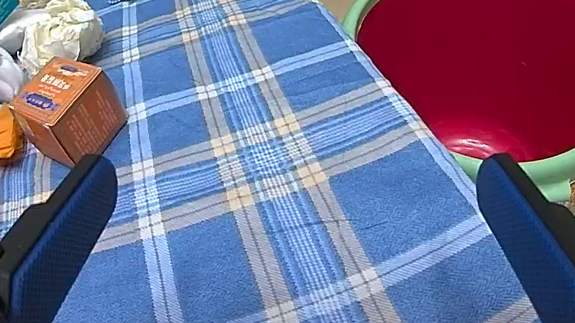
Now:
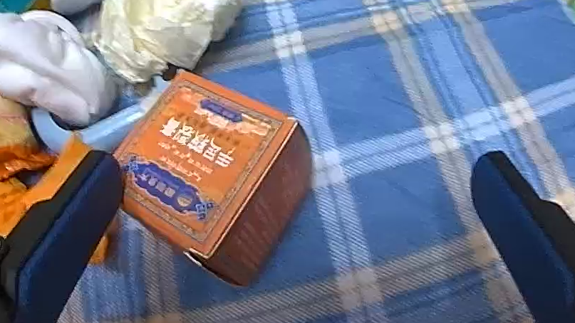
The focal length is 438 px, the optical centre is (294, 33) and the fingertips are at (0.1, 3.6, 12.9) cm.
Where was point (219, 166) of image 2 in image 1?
[63, 89]
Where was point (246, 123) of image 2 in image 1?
[78, 72]
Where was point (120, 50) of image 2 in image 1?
[31, 58]
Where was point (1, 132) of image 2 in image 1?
out of view
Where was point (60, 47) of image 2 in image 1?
out of view
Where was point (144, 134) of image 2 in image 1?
[32, 82]
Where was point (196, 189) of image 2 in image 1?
[52, 99]
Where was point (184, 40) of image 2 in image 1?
[64, 51]
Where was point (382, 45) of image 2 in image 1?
[183, 48]
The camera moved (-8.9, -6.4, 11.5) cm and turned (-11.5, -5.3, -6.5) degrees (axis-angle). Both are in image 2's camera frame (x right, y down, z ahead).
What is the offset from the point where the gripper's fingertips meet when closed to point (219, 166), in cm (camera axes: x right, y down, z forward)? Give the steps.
In image 1: (63, 89)
Lens distortion: noticeable, but triangulation still works here
Corrected for the turn = (63, 89) rotated by (11.5, 5.3, 6.5) degrees = (113, -23)
Parallax in y = -23 - 166 = -189 px
Pixels from centre = -23 - 33 = -56 px
Depth = (focal length * move down - pixels from centre * move ahead) / parallax = (438 * (-6.4) - (-56) * 11.5) / (-189) = (-2803.2 - (-644)) / (-189) = -2159.2 / (-189) = 11.4 cm
Right of the camera = (x - centre x) * depth / focal length = (219 - 294) * 11.4 / 438 = -2.0 cm
Down from the camera = (y - centre y) * depth / focal length = (166 - 33) * 11.4 / 438 = 3.5 cm
From the fingertips = (right, down, depth) - fingertips = (-2.0, 3.5, 11.4) - (0.1, 3.6, 12.9) = (-2.1, -0.1, -1.5) cm
Between the fingers? maybe
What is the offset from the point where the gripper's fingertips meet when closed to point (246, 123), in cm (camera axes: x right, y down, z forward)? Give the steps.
In image 1: (78, 72)
Lens distortion: noticeable, but triangulation still works here
Corrected for the turn = (78, 72) rotated by (11.5, 5.3, 6.5) degrees = (127, -38)
Parallax in y = -38 - 123 = -161 px
Pixels from centre = -38 - 33 = -71 px
Depth = (focal length * move down - pixels from centre * move ahead) / parallax = (438 * (-6.4) - (-71) * 11.5) / (-161) = (-2803.2 - (-816.5)) / (-161) = -1986.7 / (-161) = 12.3 cm
Right of the camera = (x - centre x) * depth / focal length = (246 - 294) * 12.3 / 438 = -1.3 cm
Down from the camera = (y - centre y) * depth / focal length = (123 - 33) * 12.3 / 438 = 2.5 cm
From the fingertips = (right, down, depth) - fingertips = (-1.3, 2.5, 12.3) - (0.1, 3.6, 12.9) = (-1.4, -1.1, -0.6) cm
Between the fingers? maybe
